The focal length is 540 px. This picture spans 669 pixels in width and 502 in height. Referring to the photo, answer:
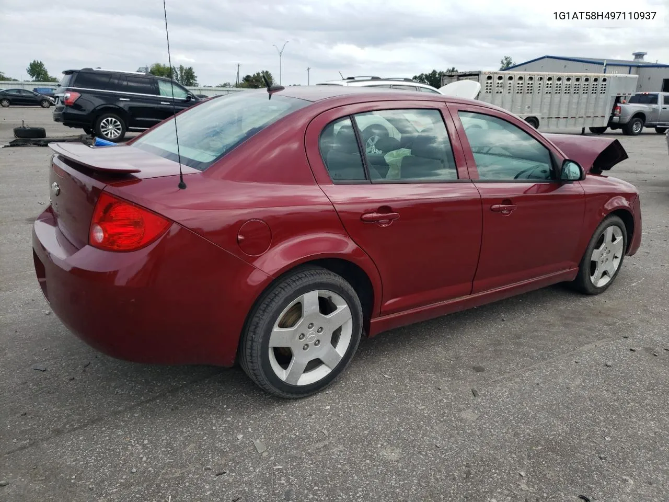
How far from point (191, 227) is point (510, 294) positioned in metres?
2.30

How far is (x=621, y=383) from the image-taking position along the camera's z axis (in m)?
3.02

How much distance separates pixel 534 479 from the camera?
2248 mm

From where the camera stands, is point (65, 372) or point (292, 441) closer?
point (292, 441)

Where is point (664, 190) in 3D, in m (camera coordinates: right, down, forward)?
(5.77, -1.05, 9.51)

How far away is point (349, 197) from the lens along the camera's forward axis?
2738mm

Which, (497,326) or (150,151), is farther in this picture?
(497,326)

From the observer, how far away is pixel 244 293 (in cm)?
243

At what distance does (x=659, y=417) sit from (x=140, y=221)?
104 inches

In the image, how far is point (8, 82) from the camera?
170ft

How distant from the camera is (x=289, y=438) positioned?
2471mm

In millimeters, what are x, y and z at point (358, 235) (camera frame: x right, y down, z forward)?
(123, -78, 2764)

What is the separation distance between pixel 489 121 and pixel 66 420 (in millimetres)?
2916

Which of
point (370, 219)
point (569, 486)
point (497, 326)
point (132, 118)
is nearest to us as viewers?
point (569, 486)

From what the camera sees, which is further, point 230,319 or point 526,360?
point 526,360

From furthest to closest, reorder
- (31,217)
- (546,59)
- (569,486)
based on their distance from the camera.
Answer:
(546,59) → (31,217) → (569,486)

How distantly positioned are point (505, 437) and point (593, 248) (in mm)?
2196

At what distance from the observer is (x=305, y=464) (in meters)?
2.30

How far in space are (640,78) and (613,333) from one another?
153 feet

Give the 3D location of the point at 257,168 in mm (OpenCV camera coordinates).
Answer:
(-362, -389, 2553)

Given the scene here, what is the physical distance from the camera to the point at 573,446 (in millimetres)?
2461

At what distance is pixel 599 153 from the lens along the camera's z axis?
4.62 metres

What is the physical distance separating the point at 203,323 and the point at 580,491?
5.61 ft
